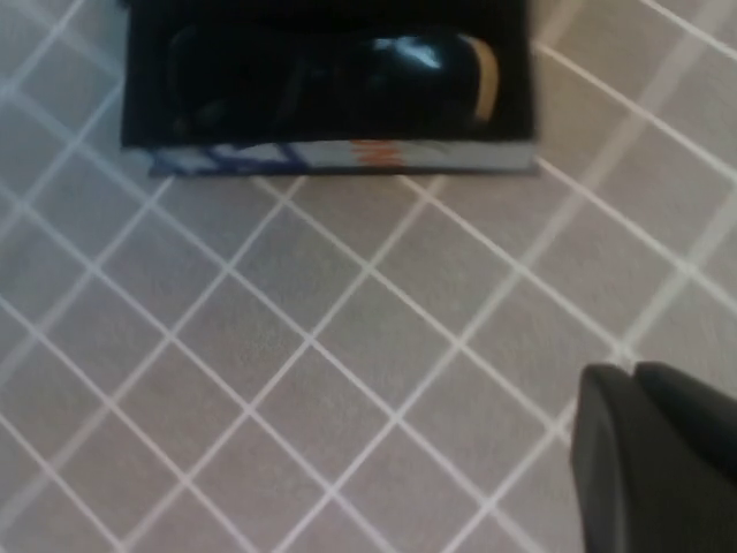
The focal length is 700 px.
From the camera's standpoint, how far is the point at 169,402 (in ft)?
1.022

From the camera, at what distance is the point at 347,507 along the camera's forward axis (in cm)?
28.5

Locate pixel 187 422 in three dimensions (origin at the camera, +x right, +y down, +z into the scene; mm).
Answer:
(-78, 57, 304)

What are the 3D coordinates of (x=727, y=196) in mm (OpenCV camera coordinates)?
(141, -37, 275)

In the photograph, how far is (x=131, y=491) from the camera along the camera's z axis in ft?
1.016

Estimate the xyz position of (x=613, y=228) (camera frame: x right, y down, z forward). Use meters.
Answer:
(0.098, -0.025, 0.279)

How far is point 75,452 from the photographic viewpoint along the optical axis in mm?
317

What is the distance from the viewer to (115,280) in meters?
0.328

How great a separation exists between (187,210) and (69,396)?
10.1 centimetres

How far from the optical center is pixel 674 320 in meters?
0.273

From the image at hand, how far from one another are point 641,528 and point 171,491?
267mm

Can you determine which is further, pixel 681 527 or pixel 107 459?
pixel 107 459

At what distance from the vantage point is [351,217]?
0.996 feet

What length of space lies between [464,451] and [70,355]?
18.5 centimetres

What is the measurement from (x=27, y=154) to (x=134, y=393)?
0.132 m

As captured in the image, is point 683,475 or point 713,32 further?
point 713,32

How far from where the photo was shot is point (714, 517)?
0.071 m

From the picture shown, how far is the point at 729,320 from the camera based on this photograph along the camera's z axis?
269 millimetres

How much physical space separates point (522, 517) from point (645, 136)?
159 mm

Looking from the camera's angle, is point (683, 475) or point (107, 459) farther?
point (107, 459)

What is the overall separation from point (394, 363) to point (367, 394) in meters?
0.017
